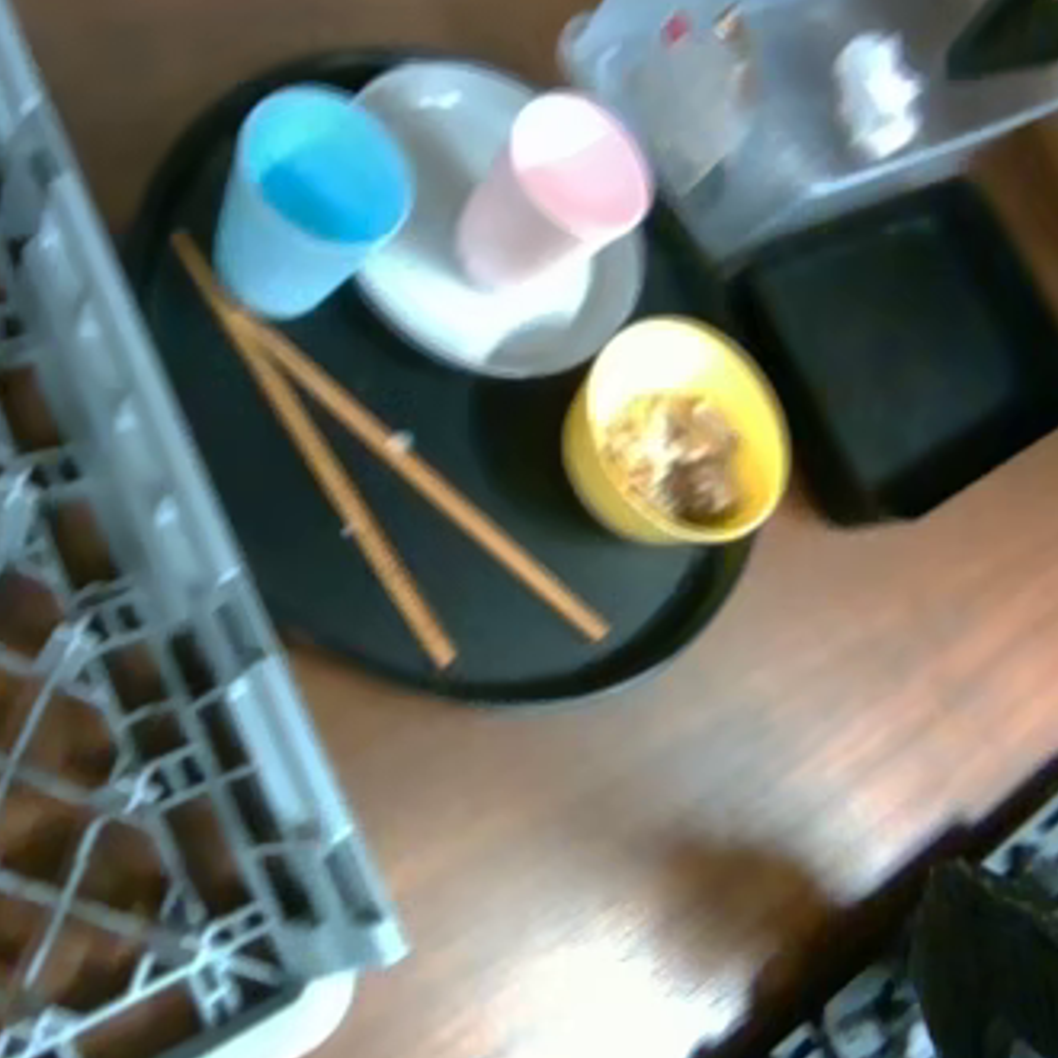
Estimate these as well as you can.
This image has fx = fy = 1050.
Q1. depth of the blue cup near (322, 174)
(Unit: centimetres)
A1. 45.9 centimetres

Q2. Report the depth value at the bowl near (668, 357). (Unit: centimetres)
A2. 56.3 centimetres

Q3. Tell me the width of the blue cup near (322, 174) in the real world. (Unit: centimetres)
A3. 9.6 centimetres

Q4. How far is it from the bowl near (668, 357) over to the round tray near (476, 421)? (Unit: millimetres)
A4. 116 millimetres

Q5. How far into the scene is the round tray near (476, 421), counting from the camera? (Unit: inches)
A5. 21.1 inches

